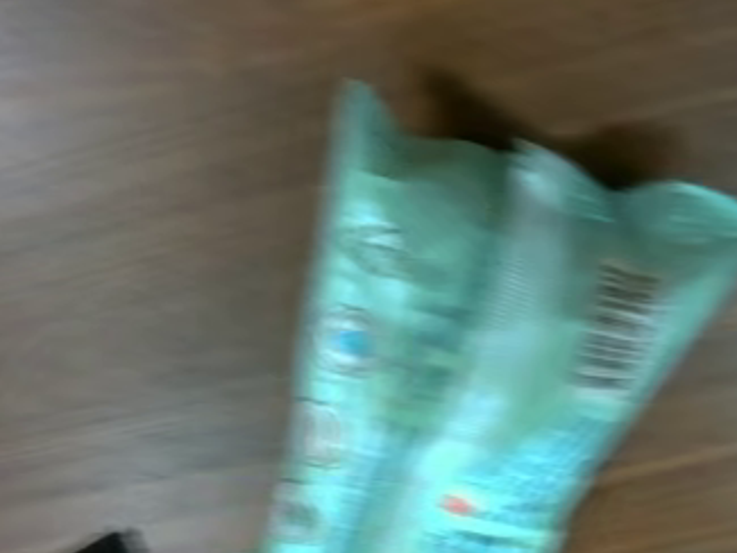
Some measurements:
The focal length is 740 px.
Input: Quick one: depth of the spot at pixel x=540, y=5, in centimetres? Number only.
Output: 14
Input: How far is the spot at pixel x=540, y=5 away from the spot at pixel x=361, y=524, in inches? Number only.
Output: 4
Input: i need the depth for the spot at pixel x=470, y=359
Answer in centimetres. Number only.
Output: 13
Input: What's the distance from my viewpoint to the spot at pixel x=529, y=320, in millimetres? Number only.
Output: 128
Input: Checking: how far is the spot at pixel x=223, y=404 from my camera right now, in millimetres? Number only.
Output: 184
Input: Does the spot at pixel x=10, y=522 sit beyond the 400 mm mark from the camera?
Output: no
